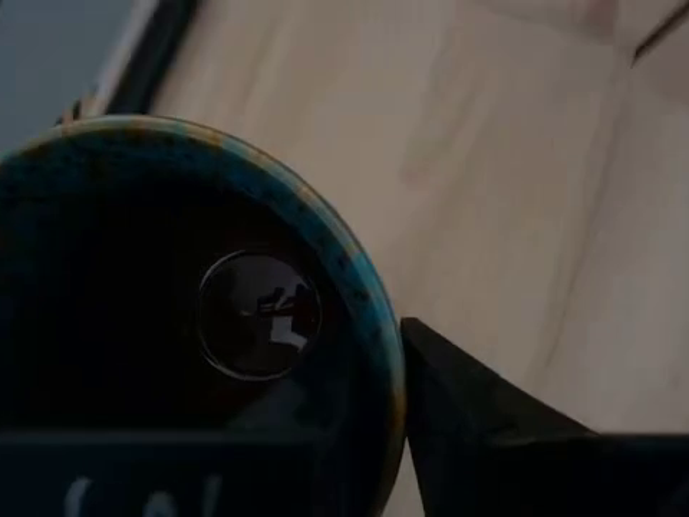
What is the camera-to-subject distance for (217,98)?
0.886 feet

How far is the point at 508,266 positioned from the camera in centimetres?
24.3

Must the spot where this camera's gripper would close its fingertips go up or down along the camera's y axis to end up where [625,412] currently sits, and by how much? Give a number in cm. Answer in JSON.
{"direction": "down", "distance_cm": 7.2}

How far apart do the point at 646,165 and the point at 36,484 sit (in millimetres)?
350

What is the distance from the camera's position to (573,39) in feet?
0.859

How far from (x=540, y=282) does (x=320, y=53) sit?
0.174 m

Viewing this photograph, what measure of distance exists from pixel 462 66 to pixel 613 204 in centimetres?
13.2

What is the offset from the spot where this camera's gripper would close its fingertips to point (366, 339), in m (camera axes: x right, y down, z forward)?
(-0.005, -0.005, -0.023)

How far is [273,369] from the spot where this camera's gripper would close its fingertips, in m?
0.069

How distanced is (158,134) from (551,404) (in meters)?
0.271

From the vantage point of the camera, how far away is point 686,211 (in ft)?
0.962

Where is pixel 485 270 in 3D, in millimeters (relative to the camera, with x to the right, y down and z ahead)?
(74, 6, 243)

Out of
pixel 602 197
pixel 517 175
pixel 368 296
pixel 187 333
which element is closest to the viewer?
pixel 368 296

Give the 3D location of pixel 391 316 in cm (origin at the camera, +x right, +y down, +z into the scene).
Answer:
(0.8, 1.0, 8.1)

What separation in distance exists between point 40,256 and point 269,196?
6.0cm

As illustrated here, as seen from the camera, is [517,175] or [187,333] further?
[517,175]

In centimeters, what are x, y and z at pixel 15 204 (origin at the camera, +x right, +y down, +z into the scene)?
(-6.7, -1.1, 9.4)

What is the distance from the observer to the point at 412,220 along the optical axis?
0.247 metres

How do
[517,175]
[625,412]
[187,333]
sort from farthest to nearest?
1. [625,412]
2. [517,175]
3. [187,333]

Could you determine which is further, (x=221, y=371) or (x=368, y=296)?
(x=221, y=371)

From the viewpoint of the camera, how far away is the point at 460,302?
0.788ft

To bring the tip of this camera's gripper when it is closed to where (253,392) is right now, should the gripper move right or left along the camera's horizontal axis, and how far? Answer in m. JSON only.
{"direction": "left", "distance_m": 0.041}

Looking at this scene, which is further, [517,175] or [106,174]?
[517,175]

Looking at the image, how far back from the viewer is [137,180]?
10.6 cm

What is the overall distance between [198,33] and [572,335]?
29.4cm

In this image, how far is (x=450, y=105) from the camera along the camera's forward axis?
256mm

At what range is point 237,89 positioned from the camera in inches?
10.54
